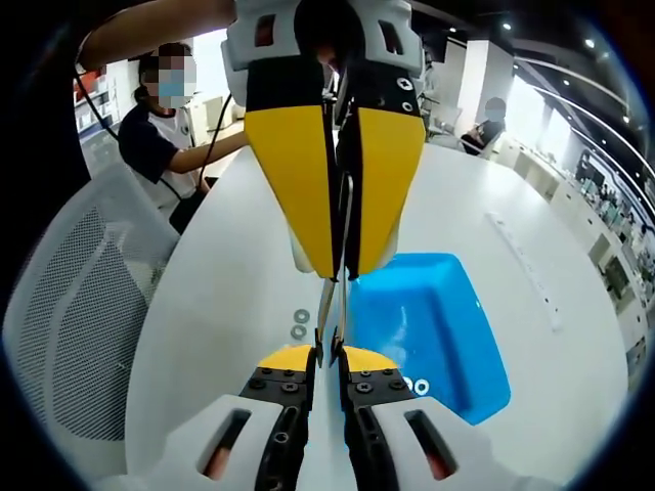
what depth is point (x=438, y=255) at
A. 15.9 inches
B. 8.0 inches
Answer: B
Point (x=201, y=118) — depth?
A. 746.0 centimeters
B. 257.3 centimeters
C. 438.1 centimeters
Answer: B
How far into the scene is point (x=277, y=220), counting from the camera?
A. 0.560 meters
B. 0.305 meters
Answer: B
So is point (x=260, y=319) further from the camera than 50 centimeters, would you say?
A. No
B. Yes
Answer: A
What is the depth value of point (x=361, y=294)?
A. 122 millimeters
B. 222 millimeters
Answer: B
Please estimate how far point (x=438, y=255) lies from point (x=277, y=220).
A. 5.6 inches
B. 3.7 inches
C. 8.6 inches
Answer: C
